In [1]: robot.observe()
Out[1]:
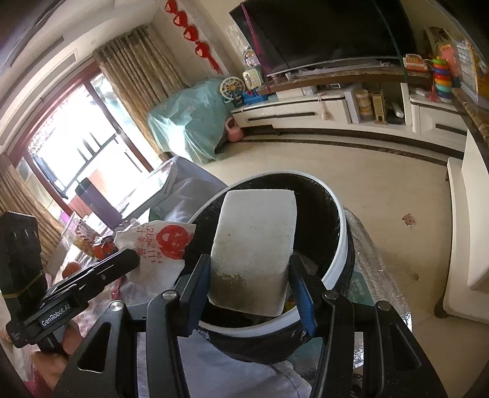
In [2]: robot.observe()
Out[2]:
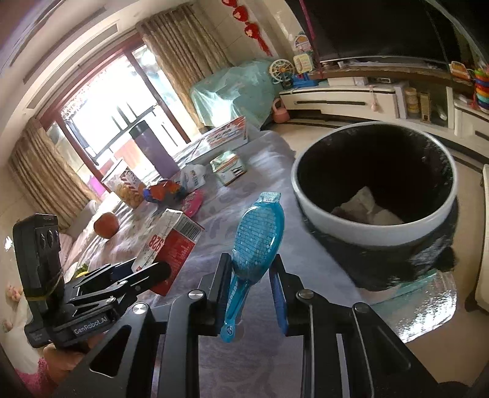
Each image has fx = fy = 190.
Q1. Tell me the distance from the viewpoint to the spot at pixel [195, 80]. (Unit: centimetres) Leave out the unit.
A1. 180

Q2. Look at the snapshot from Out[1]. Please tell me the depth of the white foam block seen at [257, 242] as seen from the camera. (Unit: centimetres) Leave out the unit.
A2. 10

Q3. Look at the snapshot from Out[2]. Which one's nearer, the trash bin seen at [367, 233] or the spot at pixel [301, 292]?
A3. spot at pixel [301, 292]

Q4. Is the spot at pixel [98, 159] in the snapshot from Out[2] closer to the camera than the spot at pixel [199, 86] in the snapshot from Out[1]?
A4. No.

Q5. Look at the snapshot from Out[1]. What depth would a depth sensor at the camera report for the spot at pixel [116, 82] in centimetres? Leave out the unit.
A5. 136

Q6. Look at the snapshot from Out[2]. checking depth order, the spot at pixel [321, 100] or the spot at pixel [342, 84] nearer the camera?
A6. spot at pixel [342, 84]

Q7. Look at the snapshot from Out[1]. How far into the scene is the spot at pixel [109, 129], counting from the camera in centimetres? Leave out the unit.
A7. 232

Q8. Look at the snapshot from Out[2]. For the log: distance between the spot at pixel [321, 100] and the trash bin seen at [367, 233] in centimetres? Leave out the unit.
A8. 139

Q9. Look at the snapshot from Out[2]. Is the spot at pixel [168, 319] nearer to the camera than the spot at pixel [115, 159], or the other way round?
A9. spot at pixel [168, 319]

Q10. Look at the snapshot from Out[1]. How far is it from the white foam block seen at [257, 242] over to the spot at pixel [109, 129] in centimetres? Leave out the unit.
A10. 353

